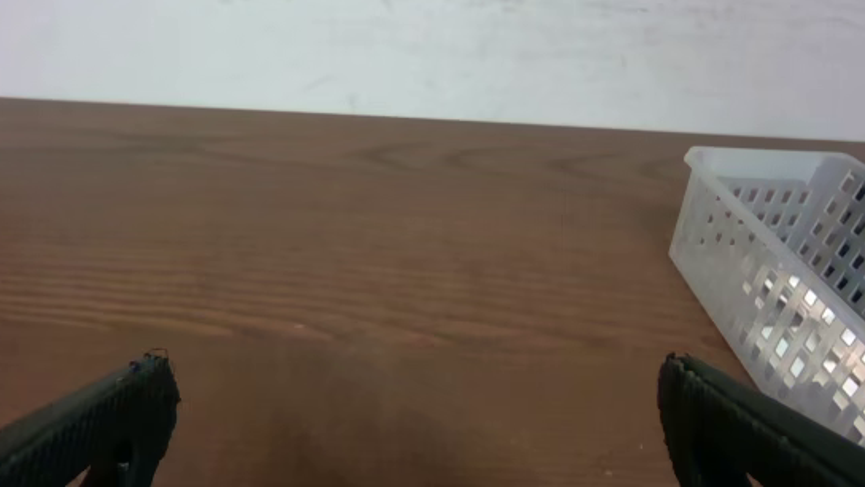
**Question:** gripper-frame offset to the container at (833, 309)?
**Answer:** Right by 0.199 m / down by 0.079 m / forward by 0.123 m.

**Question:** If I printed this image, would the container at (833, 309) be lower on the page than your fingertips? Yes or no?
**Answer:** No.

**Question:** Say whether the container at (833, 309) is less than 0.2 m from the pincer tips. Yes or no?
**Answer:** No.

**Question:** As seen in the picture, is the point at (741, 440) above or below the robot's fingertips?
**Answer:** Below.

